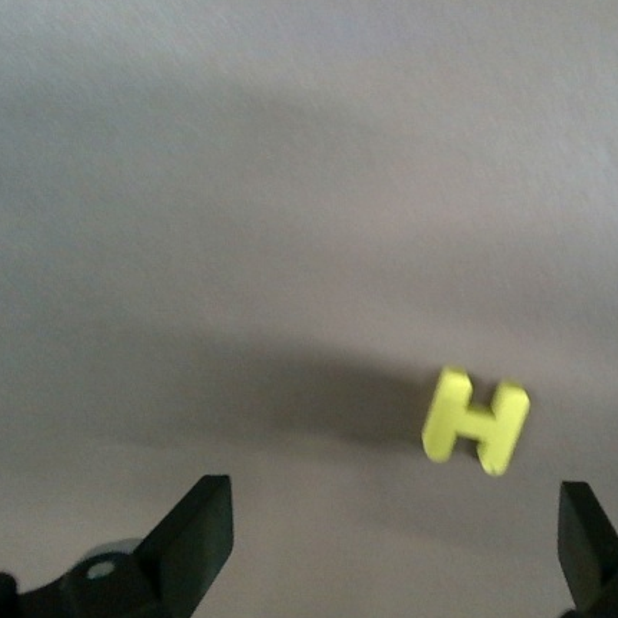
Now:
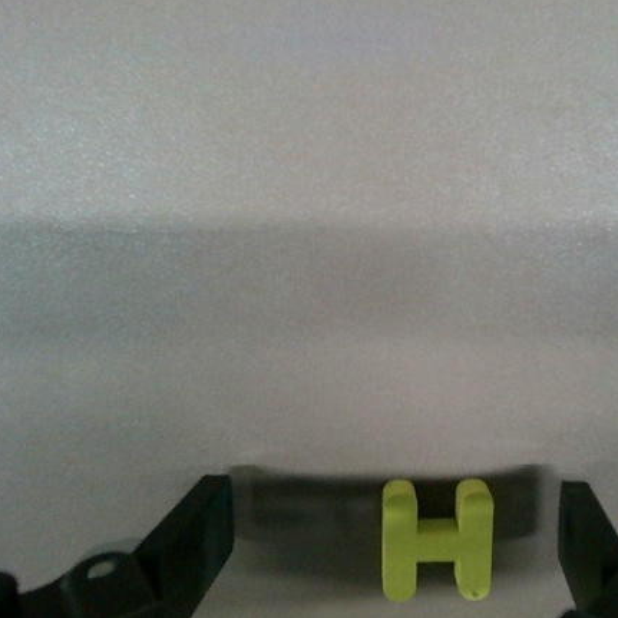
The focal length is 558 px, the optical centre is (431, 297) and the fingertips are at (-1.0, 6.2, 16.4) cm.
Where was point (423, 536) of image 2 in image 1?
[468, 414]
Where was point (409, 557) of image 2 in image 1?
[451, 427]
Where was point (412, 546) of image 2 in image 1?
[456, 419]
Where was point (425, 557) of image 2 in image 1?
[464, 431]
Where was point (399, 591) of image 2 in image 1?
[437, 452]
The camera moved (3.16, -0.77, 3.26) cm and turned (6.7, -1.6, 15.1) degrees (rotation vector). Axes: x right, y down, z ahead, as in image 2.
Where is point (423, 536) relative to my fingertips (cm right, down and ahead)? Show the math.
Match in image 1: (468, 414)
Lens distortion: small
Corrected for the turn = (468, 414) rotated by (-6.7, 1.6, -15.1) degrees = (524, 467)
Shift in x = 524 - 423 = 101 px
Pixels from centre = 524 - 431 = 93 px
Depth = (focal length × move right - pixels from centre × move ahead) / shift = (558 × 3.16 - 93 × 3.26) / 101 = (1763.28 - 303.18) / 101 = 1460.1 / 101 = 14.5 cm
Right of the camera = (x - centre x) × depth / focal length = (423 - 431) × 14.5 / 558 = -0.2 cm
Down from the camera = (y - centre y) × depth / focal length = (536 - 297) × 14.5 / 558 = 6.2 cm
From the fingertips = (right, down, depth) - fingertips = (-0.2, 6.2, 14.5) - (-1.0, 6.2, 16.4) = (0.8, 0.0, -1.9) cm
Would the fingertips close on that exact spot? yes
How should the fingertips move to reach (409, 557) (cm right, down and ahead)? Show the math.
Match in image 1: (451, 427)
Lens distortion: small
Corrected for the turn = (451, 427) rotated by (-6.7, 1.6, -15.1) degrees = (511, 485)
Shift in x = 511 - 409 = 102 px
Pixels from centre = 511 - 431 = 80 px
Depth = (focal length × move right - pixels from centre × move ahead) / shift = (558 × 3.16 - 80 × 3.26) / 102 = (1763.28 - 260.8) / 102 = 1502.48 / 102 = 14.7 cm
Right of the camera = (x - centre x) × depth / focal length = (409 - 431) × 14.7 / 558 = -0.6 cm
Down from the camera = (y - centre y) × depth / focal length = (557 - 297) × 14.7 / 558 = 6.8 cm
From the fingertips = (right, down, depth) - fingertips = (-0.6, 6.8, 14.7) - (-1.0, 6.2, 16.4) = (0.4, 0.6, -1.7) cm
Would the fingertips close on that exact spot? yes
